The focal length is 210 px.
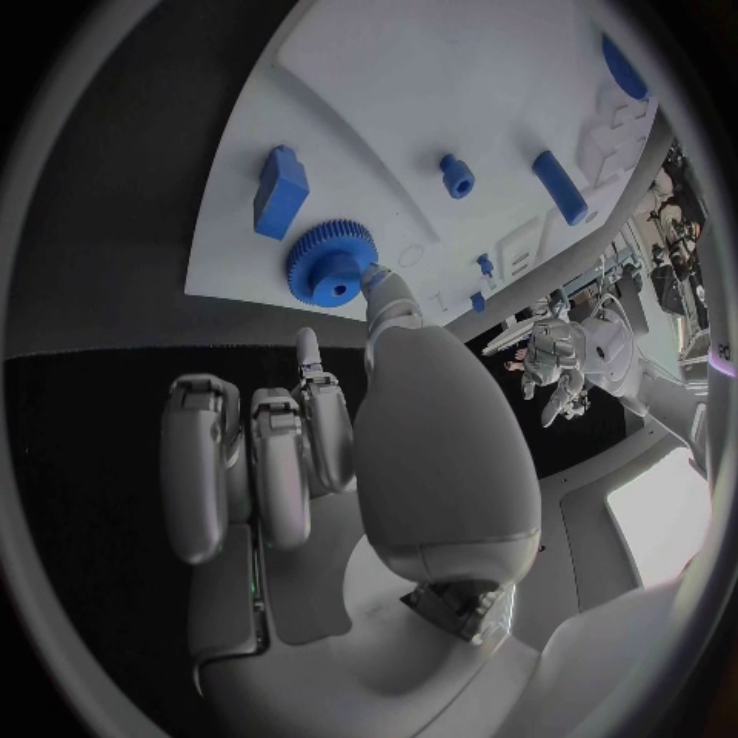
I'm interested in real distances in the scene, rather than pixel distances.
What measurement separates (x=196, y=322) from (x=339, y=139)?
0.476 ft

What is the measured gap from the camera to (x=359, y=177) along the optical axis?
0.273 feet

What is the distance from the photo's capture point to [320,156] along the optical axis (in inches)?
2.71

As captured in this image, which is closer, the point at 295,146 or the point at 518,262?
the point at 295,146

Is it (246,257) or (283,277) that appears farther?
(283,277)

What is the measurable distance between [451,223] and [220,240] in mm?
139

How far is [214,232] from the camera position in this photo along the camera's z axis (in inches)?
3.12

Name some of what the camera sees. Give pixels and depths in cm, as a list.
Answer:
- small blue block (282, 188): 5.4 cm

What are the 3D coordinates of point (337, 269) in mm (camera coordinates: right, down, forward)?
(-14, -44, 109)

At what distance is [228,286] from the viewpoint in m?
0.113

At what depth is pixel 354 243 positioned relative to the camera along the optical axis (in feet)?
0.355

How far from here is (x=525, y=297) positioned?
41.3 centimetres

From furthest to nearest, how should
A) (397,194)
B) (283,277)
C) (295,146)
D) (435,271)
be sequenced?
(435,271) → (283,277) → (397,194) → (295,146)

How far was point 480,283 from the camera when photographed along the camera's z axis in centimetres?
25.2

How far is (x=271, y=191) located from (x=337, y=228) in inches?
2.00

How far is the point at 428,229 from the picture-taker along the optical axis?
13.1cm

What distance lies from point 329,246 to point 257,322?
0.103 m

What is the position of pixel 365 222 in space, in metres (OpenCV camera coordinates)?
(0.001, -0.069, 0.110)
